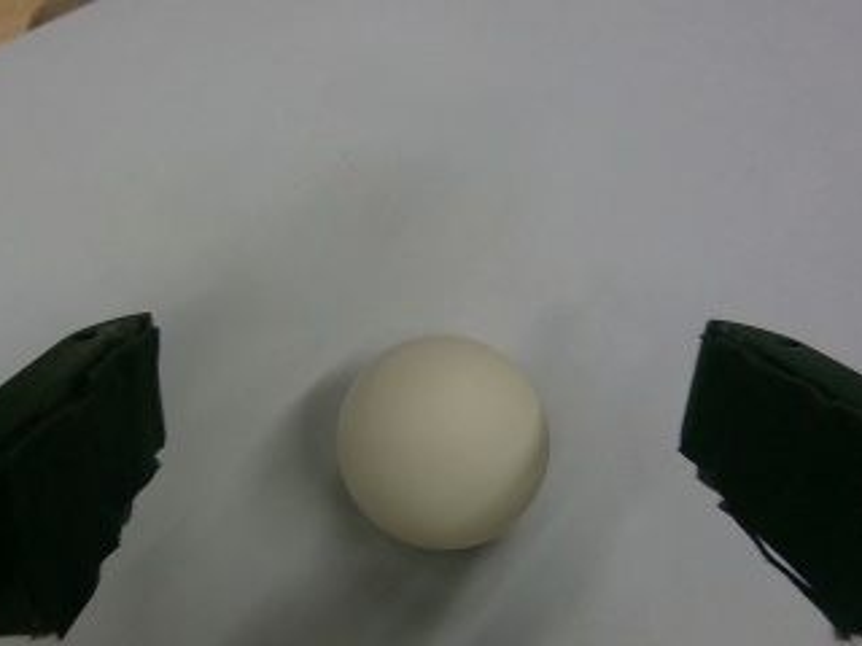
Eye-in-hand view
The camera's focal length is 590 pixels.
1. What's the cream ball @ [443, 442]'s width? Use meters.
0.037 meters
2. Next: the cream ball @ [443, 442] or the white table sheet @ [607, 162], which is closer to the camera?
the cream ball
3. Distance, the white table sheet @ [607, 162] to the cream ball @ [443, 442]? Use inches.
4.7 inches
